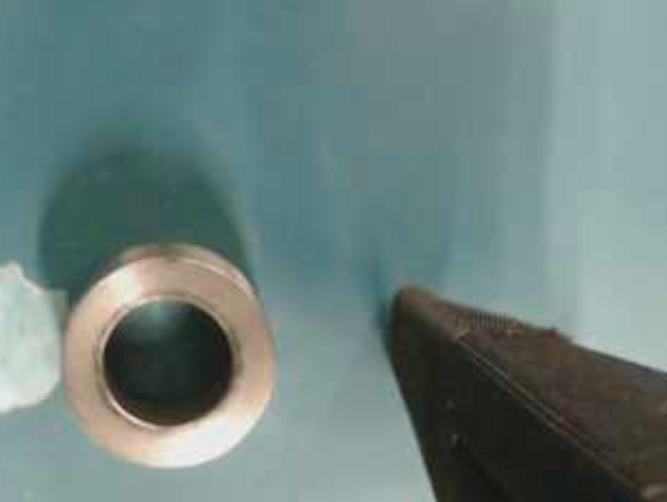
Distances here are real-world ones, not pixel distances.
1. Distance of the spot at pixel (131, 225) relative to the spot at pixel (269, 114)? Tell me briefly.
The distance is about 2.1 centimeters.
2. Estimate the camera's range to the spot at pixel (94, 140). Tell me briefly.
Maybe 16.4 centimeters.
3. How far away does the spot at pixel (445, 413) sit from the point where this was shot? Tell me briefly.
Estimated at 15.1 centimeters.
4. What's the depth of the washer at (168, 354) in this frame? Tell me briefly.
16.7 centimeters from the camera.
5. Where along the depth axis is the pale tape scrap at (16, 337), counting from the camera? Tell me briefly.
Around 16.6 centimeters.
